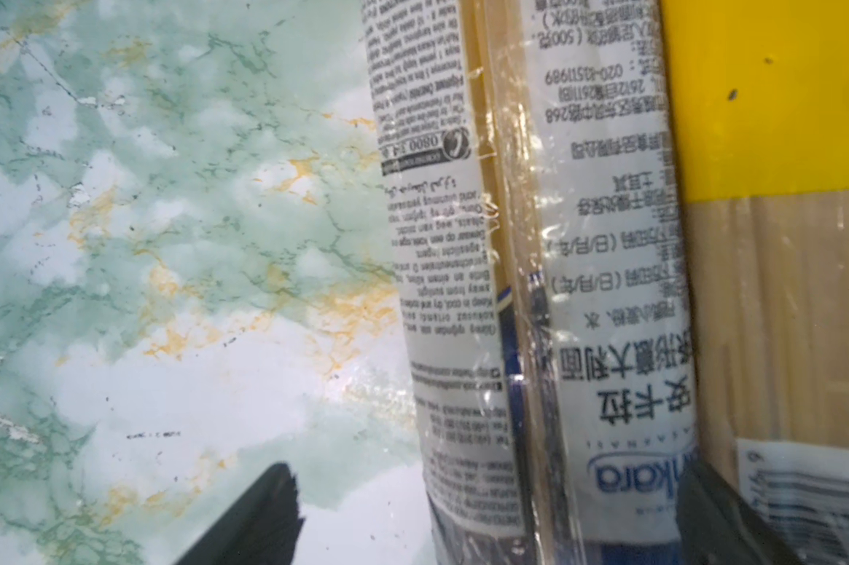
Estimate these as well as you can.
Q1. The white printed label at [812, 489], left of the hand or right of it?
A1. right

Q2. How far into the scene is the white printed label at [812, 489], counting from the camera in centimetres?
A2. 9.5

